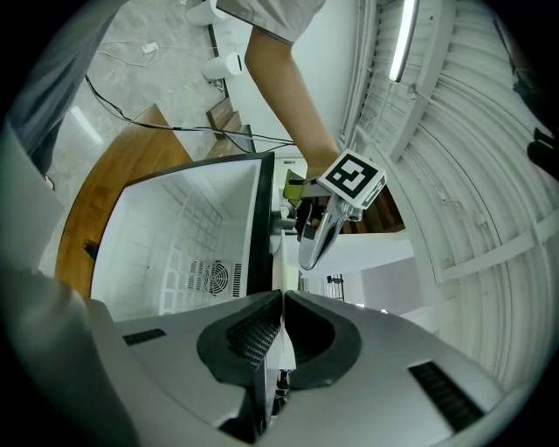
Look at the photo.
the spot at pixel (227,143) distance from viewpoint ... 6.1 ft.
depth to the spot at pixel (379,239) ... 4.1 ft.
more distant of the spot at pixel (330,189) / the spot at pixel (376,148) ... The spot at pixel (376,148).
the spot at pixel (338,113) z-depth ... 7.7 ft.
camera-to-spot at pixel (385,190) distance ... 5.7 ft.
the spot at pixel (330,124) distance from viewpoint ... 8.6 ft.
direct distance the spot at pixel (385,190)–the spot at pixel (338,113) ... 7.0 ft.
